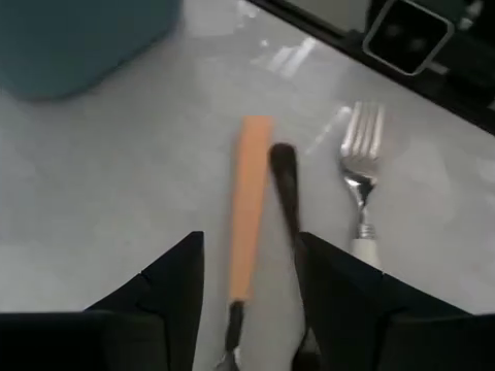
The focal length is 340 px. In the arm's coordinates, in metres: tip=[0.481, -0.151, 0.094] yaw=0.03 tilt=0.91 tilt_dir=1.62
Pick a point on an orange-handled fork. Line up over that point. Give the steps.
Orange-handled fork: pixel (246, 210)
Going straight down, the gripper lands at: (243, 314)
Offset right in the image ≈ 0.004 m
Offset up in the image ≈ 0.065 m
Image right, in the arm's axes = (cos(yaw), sin(yaw)) = (cos(0.03), sin(0.03)) = (1.000, 0.030)
Image up, in the arm's axes = (-sin(yaw), cos(yaw)) = (-0.030, 1.000)
Move = offset right · image right + offset up · image up = 0.004 · (1.000, 0.030) + 0.065 · (-0.030, 1.000) = (0.002, 0.065) m
Goal = tip + move = (0.481, -0.151) + (0.002, 0.065) = (0.483, -0.086) m
Distance to move = √(0.002² + 0.065²) = 0.065 m
Lined up already (within 0.02 m)? 0.065 ≥ 0.02, so no
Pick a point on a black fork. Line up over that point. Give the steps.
Black fork: pixel (285, 191)
Going straight down, the gripper lands at: (243, 314)
Offset right in the image ≈ 0.033 m
Offset up in the image ≈ 0.083 m
Image right, in the arm's axes = (cos(yaw), sin(yaw)) = (cos(0.03), sin(0.03)) = (1.000, 0.030)
Image up, in the arm's axes = (-sin(yaw), cos(yaw)) = (-0.030, 1.000)
Move = offset right · image right + offset up · image up = 0.033 · (1.000, 0.030) + 0.083 · (-0.030, 1.000) = (0.031, 0.084) m
Goal = tip + move = (0.481, -0.151) + (0.031, 0.084) = (0.512, -0.067) m
Distance to move = √(0.031² + 0.084²) = 0.090 m
Lined up already (within 0.02 m)? 0.090 ≥ 0.02, so no
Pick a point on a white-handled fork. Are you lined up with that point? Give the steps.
White-handled fork: pixel (361, 180)
Going straight down, the gripper lands at: (243, 314)
Offset right in the image ≈ 0.091 m
Offset up in the image ≈ 0.093 m
Image right, in the arm's axes = (cos(yaw), sin(yaw)) = (cos(0.03), sin(0.03)) = (1.000, 0.030)
Image up, in the arm's axes = (-sin(yaw), cos(yaw)) = (-0.030, 1.000)
Move = offset right · image right + offset up · image up = 0.091 · (1.000, 0.030) + 0.093 · (-0.030, 1.000) = (0.088, 0.096) m
Goal = tip + move = (0.481, -0.151) + (0.088, 0.096) = (0.569, -0.055) m
Distance to move = √(0.088² + 0.096²) = 0.130 m
Lined up (within 0.02 m)? 0.130 ≥ 0.02, so no
